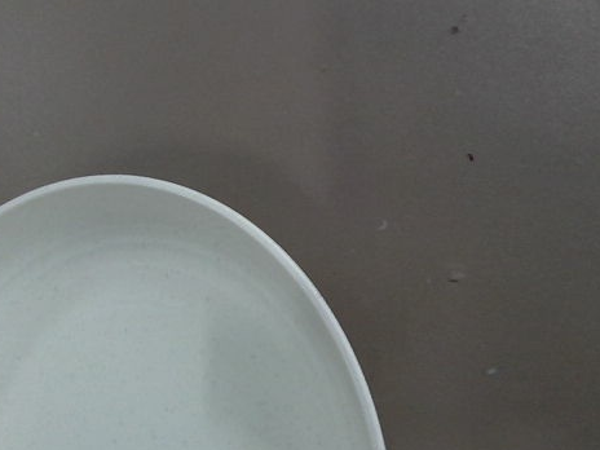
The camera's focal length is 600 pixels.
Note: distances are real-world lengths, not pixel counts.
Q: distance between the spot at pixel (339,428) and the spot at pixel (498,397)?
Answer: 2 inches.
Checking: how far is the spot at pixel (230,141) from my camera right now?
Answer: 10 inches.
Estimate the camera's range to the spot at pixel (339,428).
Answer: 8 inches.
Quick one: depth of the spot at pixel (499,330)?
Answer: 8 inches.
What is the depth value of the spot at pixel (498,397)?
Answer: 8 inches.
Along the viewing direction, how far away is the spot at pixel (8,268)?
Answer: 9 inches.
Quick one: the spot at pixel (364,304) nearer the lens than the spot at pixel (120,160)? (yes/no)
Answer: Yes.
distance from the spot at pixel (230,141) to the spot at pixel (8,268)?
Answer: 4 inches.
